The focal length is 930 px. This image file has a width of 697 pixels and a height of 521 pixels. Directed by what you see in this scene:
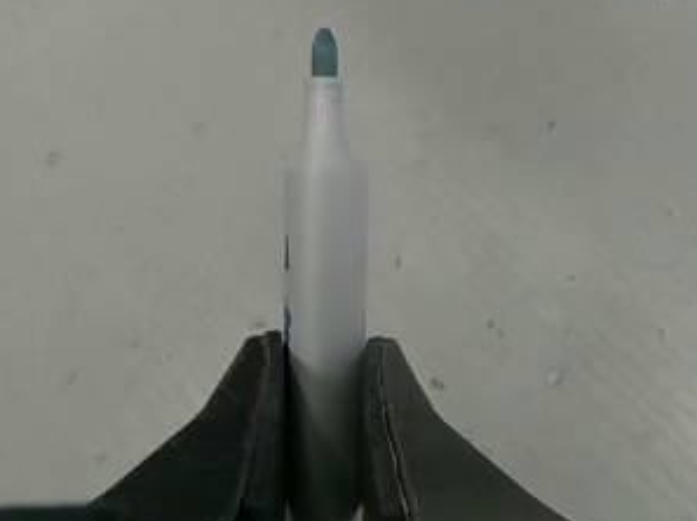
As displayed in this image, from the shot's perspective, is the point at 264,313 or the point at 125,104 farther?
the point at 125,104

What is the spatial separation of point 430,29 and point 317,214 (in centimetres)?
14.5

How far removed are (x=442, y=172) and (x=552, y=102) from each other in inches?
1.36

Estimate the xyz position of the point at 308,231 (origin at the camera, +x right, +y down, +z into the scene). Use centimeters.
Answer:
(-0.6, -0.4, 12.8)

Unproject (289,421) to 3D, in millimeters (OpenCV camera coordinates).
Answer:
(-8, 22, 130)

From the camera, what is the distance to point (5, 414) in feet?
0.853

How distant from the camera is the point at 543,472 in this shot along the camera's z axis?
0.222 meters

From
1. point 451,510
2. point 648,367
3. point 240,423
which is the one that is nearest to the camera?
point 451,510

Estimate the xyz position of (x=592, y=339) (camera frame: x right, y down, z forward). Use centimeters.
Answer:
(5.9, 1.9, 22.7)

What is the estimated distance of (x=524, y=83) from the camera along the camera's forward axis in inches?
9.72

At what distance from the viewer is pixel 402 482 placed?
89mm

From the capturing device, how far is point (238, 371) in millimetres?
125

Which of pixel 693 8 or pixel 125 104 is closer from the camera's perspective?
pixel 693 8

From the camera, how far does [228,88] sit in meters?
0.268

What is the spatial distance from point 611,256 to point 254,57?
0.381ft

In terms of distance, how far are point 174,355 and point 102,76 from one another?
0.300ft

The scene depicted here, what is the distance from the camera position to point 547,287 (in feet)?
0.763

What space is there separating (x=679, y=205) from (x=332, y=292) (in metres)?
0.133

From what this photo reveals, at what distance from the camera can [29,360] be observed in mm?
262

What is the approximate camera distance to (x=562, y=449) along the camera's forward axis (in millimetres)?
223

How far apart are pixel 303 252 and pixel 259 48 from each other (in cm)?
15.5

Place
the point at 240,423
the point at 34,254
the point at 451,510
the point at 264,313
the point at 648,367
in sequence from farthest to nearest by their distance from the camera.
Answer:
the point at 34,254, the point at 264,313, the point at 648,367, the point at 240,423, the point at 451,510

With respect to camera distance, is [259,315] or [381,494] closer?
[381,494]
